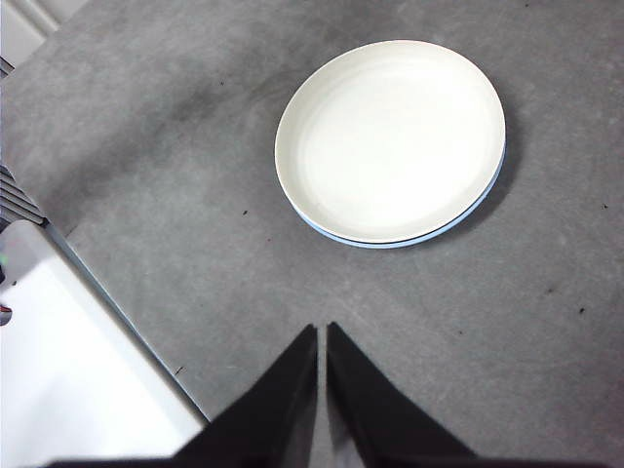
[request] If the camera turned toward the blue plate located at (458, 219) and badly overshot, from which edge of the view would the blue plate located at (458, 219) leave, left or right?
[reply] left
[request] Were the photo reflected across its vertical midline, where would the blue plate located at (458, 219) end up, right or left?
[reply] left
